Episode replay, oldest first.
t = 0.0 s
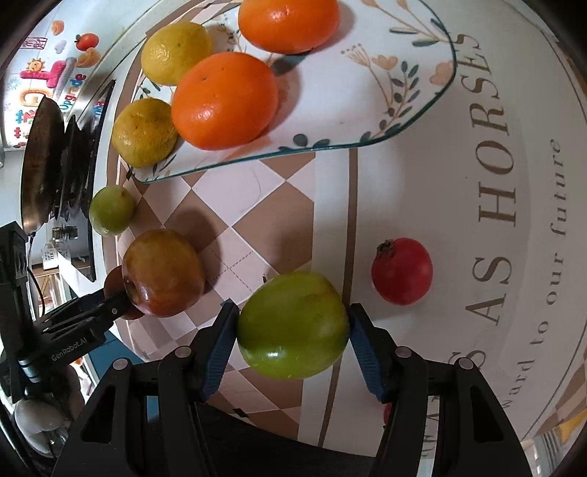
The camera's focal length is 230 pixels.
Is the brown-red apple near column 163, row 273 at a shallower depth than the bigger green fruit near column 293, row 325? no
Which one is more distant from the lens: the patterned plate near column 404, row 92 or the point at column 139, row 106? Looks like the point at column 139, row 106.
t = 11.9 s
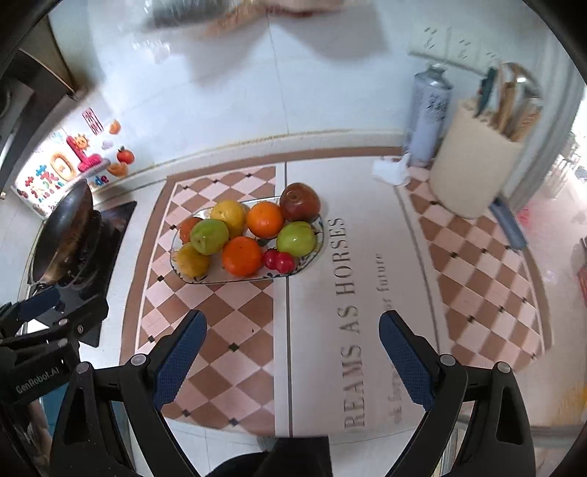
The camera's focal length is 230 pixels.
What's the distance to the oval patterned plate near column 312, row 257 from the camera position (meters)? Roughly 0.345 m from the viewpoint.
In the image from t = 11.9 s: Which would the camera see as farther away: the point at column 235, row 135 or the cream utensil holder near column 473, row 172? The point at column 235, row 135 sits farther back.
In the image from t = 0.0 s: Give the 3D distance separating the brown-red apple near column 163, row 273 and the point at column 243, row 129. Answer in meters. My estimate is 0.101 m.
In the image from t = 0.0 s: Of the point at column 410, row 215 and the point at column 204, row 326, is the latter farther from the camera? yes
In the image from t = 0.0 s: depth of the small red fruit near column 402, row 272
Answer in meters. Approximately 0.093 m.
